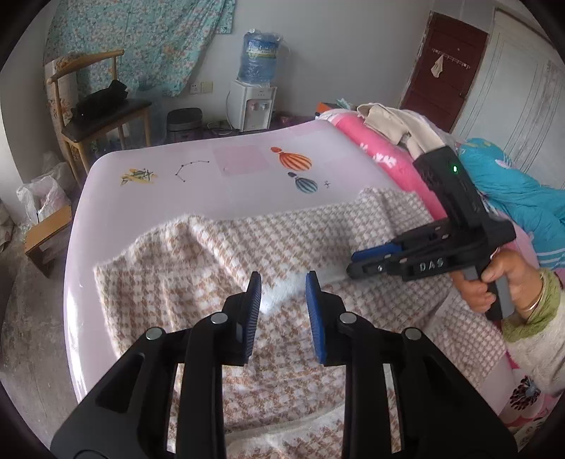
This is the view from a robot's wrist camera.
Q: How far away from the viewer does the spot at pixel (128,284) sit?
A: around 159 millimetres
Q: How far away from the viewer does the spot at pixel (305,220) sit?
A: around 241 millimetres
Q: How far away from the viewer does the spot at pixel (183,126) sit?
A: around 1052 millimetres
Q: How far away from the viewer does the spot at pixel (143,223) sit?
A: around 240 millimetres
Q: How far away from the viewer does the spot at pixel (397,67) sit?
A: around 1760 millimetres
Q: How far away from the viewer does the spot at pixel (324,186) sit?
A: around 364 millimetres
